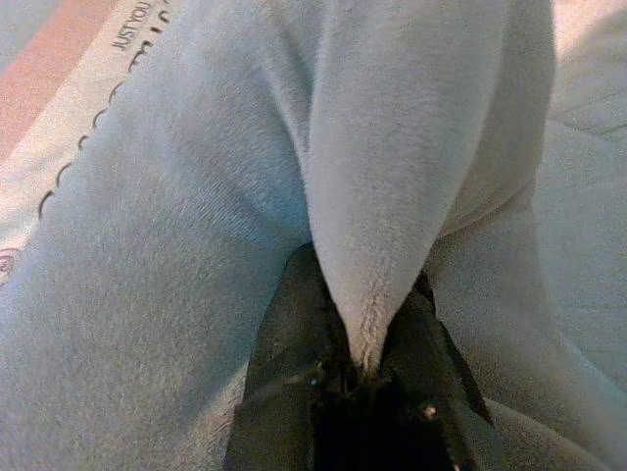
> is the surface at (237, 257) nearer to camera compared to the seam ridge at pixel (367, 246)
True or false?
false
> So how far is the surface at (237, 257) from the seam ridge at pixel (367, 246)? No need to be exact.
3 centimeters
> Check the photo: how much farther is the surface at (173, 166) than the surface at (313, 272)? No need to be exact.
2 centimeters
> How far back from the lens is the surface at (240, 231)? No need to be exact.
9 centimeters
> Checking: how far is the surface at (275, 212) from my camera right now? No need to be exact.
9 centimeters
> Give me the range from the camera to the surface at (199, 298). No need to be exact.
8 centimeters
> Distance, the surface at (240, 231) to the surface at (173, 166)? No need to be exact.
2 centimeters
> In this picture, how far from the camera is the surface at (91, 376)? No need to be exact.
8 centimeters
